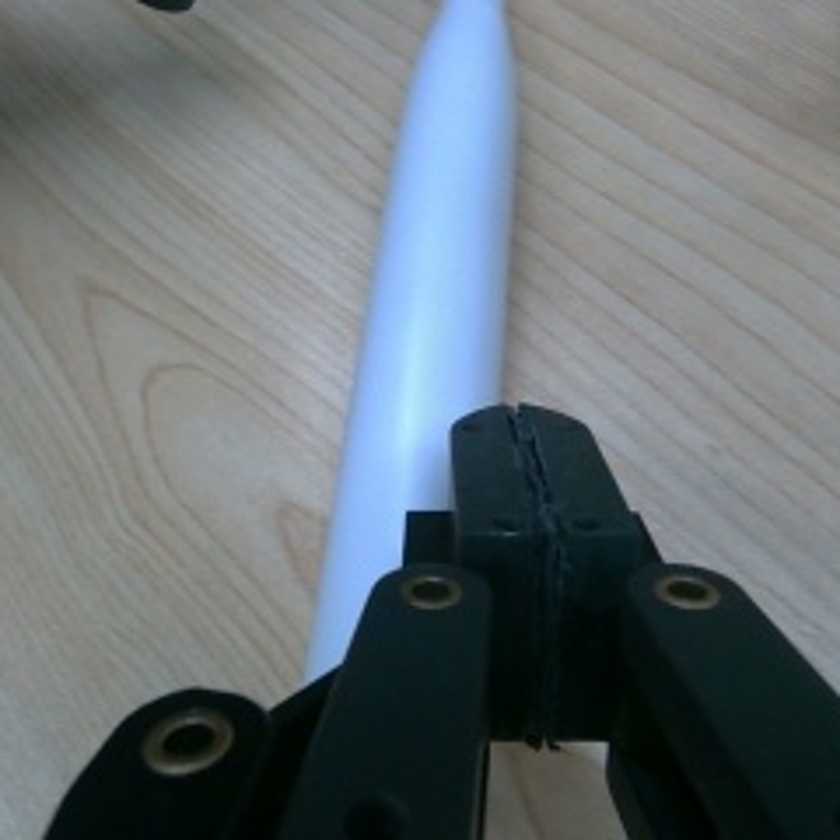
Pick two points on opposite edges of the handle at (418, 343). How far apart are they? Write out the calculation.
Physical size ≈ 2.4 cm
Opposite edges: (366, 335), (501, 357)
Size in the image = √((501 - 366)² + (357 - 335)²) = 137 px
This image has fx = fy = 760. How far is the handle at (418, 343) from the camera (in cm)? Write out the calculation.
Depth = focal length · physical size / size in the image = 760 · 2.4 / 137 = 13.3 cm
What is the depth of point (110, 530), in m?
0.14
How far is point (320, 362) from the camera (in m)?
0.15
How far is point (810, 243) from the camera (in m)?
0.15
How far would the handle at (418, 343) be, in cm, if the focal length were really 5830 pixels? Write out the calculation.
Depth = focal length · physical size / size in the image = 5830 · 2.4 / 137 = 102.1 cm
